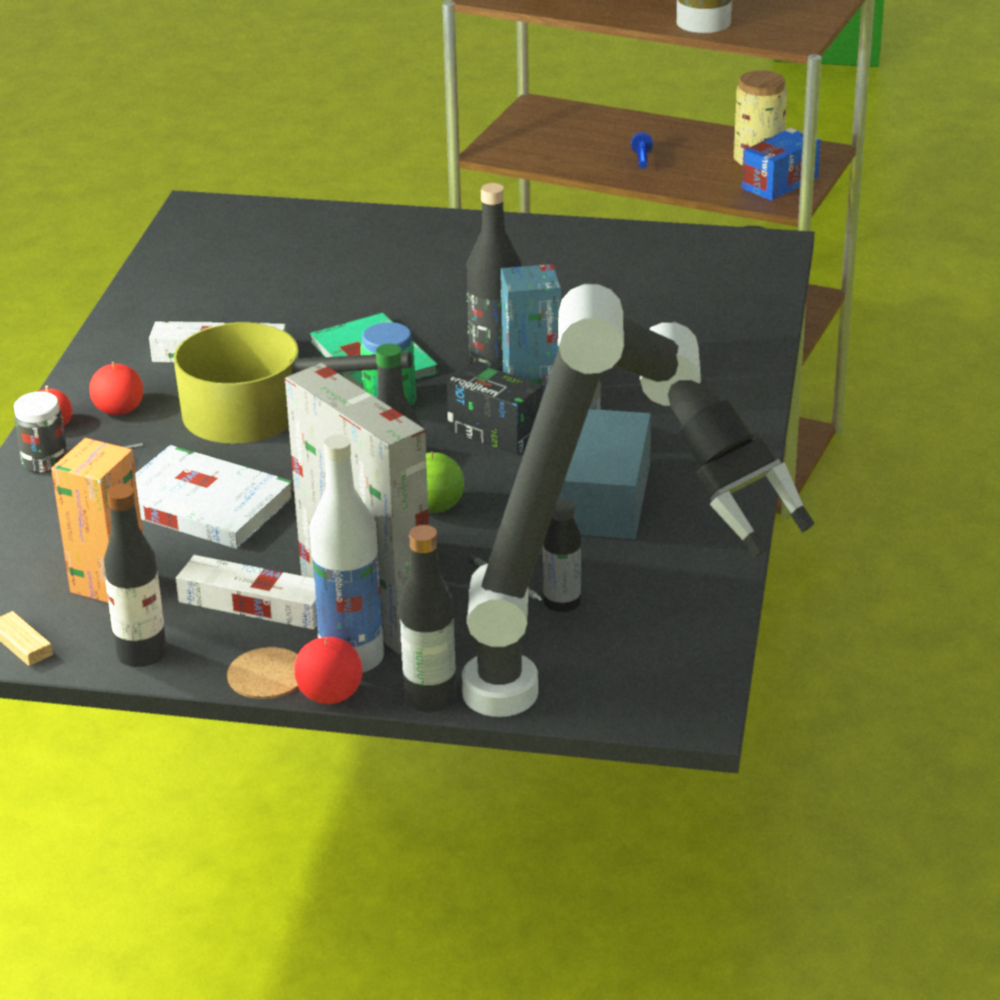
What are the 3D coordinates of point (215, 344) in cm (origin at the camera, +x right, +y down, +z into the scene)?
(-40.0, -21.9, 322.5)

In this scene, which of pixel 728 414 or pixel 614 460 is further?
pixel 614 460

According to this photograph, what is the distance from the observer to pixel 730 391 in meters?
3.223

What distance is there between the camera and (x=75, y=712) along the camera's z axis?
367.5cm

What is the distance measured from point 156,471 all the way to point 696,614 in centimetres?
75.6

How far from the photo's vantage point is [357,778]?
3527 mm

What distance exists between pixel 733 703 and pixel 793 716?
3.315ft

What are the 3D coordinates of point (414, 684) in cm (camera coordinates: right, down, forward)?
(-9.8, 21.1, 262.7)

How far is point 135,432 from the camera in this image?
316.3 cm

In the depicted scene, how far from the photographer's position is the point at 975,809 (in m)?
3.441

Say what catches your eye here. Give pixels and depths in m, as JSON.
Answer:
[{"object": "box", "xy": [248, 591], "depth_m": 2.782}]

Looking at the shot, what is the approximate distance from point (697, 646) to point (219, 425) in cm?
77.8

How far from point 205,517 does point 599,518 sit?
50.5cm

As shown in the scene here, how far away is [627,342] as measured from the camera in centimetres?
241.5

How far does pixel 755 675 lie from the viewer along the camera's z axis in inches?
146.46

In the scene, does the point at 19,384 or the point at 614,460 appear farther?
the point at 19,384

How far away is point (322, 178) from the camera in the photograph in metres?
5.281
